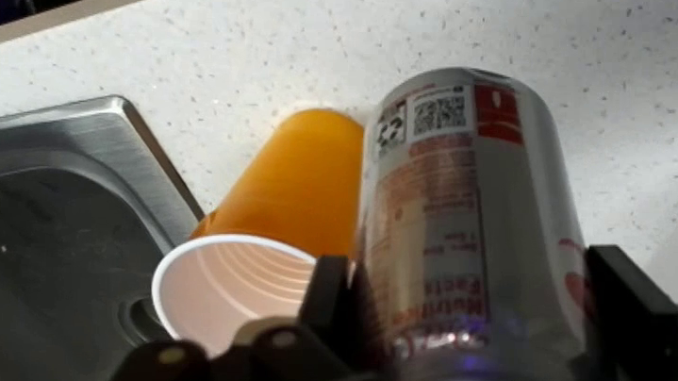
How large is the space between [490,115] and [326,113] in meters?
0.183

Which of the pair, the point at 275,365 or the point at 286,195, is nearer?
the point at 275,365

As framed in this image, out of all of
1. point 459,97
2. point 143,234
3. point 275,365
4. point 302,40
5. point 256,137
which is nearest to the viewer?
point 275,365

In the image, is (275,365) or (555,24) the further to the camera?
(555,24)

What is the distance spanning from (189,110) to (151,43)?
0.041 metres

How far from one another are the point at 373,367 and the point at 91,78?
300mm

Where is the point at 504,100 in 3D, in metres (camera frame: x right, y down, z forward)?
(0.045, -0.024, 0.188)

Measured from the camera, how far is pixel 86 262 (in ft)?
2.133

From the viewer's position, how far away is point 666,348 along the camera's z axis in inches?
5.00

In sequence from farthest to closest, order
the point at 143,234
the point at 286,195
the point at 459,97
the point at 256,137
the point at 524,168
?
the point at 143,234
the point at 256,137
the point at 286,195
the point at 459,97
the point at 524,168

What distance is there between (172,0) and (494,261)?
252mm

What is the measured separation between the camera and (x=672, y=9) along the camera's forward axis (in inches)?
11.45

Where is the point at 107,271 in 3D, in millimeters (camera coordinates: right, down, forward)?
(-218, 76, 649)

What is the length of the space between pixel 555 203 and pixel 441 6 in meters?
0.172

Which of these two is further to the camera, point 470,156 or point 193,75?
point 193,75

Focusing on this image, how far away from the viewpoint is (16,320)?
2.386ft

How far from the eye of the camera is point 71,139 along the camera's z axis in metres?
0.408

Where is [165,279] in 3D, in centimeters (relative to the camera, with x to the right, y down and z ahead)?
(-6.8, 3.5, 26.9)

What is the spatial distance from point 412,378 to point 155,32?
0.275 metres

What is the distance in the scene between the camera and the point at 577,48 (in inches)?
12.20

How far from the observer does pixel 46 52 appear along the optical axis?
375 mm

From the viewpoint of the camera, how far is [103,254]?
63.7 centimetres

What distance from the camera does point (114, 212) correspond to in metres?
0.460
